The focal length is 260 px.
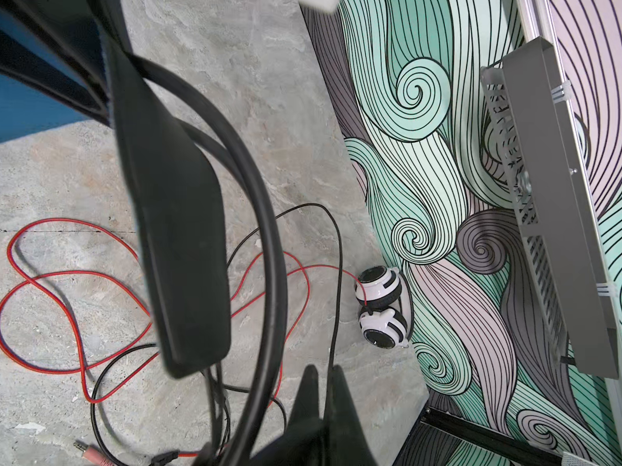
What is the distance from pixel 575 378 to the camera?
470mm

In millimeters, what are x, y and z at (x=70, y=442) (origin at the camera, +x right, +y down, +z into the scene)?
(-261, 212, 301)

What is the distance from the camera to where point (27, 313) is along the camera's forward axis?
0.294 meters

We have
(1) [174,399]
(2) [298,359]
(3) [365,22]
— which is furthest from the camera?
(3) [365,22]

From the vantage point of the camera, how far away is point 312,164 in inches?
22.45

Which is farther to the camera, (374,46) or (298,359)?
(374,46)

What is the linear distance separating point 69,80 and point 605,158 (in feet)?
1.901

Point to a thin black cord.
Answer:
[339,282]

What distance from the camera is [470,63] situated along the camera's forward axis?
1.444ft

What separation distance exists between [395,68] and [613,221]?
43.9cm

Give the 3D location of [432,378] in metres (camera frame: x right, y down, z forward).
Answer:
(0.336, 0.376, 0.716)

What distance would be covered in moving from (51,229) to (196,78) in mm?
287

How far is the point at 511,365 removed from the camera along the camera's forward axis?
552 millimetres

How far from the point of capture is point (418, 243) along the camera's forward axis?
2.043ft

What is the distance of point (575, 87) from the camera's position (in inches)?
14.14

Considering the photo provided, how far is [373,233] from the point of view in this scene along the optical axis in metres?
0.662

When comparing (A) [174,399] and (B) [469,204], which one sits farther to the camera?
(B) [469,204]

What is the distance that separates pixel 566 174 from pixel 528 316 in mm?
336
